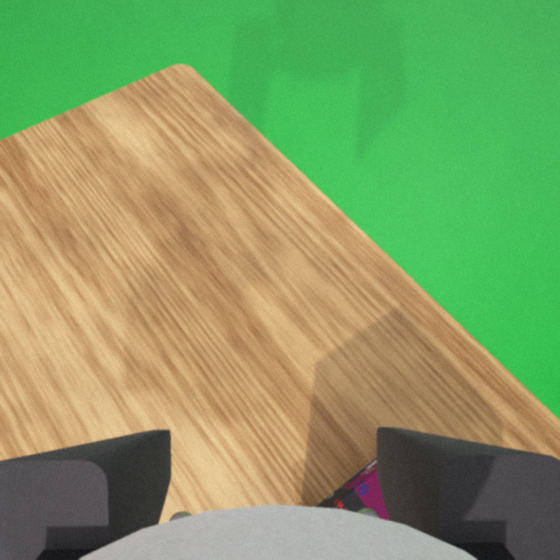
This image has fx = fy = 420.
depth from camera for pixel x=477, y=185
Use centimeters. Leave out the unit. 32.1
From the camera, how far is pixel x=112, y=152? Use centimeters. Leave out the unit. 31.4
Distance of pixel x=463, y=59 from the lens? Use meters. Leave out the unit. 0.391
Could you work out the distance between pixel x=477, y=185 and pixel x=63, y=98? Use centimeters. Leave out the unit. 33.4
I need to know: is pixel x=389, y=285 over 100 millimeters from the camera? yes
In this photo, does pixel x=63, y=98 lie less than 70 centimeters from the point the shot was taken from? yes
